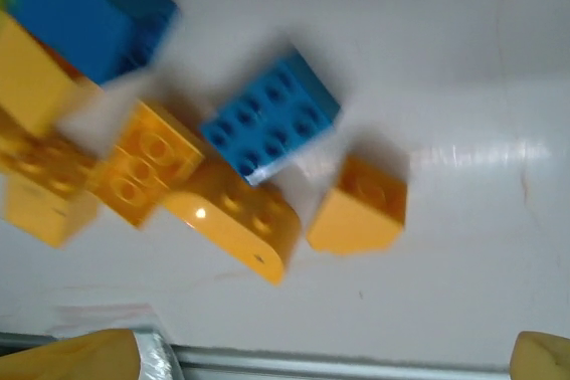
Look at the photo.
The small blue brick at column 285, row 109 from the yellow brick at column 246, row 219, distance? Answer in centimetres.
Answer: Roughly 5.1 cm.
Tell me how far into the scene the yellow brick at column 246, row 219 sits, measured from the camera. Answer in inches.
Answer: Roughly 6.7 in.
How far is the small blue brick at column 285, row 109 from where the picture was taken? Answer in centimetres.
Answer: Roughly 14.7 cm.
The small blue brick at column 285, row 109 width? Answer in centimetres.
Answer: Roughly 3.0 cm.
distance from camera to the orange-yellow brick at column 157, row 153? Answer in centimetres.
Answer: Roughly 16.9 cm.
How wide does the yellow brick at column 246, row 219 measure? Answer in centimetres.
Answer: Roughly 3.2 cm.
